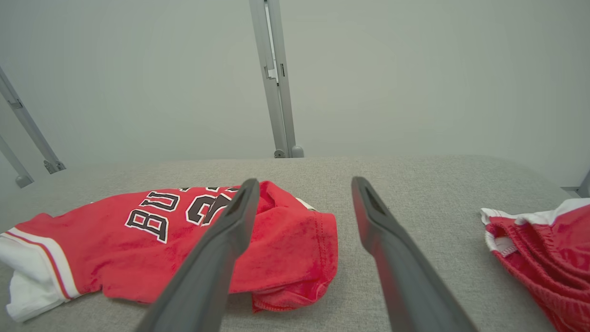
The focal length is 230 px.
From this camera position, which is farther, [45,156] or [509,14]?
[45,156]

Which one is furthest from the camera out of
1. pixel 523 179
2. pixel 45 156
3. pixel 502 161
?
pixel 45 156

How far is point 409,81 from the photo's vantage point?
2.100ft

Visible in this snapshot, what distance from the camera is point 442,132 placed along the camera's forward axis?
69.3 centimetres

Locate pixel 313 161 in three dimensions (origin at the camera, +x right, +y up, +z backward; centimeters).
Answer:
(3.5, 0.7, -44.6)

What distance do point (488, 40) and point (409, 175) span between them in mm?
481

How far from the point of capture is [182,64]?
70.0 centimetres

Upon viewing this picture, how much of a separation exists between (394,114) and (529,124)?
378mm

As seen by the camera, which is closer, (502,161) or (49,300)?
(49,300)

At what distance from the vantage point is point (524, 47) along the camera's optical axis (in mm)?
551

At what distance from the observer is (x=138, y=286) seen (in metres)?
0.226

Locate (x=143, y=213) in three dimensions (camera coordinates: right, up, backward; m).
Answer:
(-0.194, -0.061, -0.297)

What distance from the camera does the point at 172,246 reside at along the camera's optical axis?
0.263 meters

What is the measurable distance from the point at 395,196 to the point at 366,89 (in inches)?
17.31

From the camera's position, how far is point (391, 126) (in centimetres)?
71.1

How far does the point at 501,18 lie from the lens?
533 mm

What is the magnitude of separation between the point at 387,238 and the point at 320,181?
298mm

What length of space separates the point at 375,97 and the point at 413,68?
12.0 cm

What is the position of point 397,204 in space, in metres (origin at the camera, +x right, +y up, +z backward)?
(0.135, -0.052, -0.308)

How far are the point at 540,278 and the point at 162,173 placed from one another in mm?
550

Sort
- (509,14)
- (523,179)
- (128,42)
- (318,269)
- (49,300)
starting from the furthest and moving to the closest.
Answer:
1. (128,42)
2. (509,14)
3. (523,179)
4. (49,300)
5. (318,269)

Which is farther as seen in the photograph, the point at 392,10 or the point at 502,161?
the point at 392,10

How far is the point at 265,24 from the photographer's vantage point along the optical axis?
62.1cm
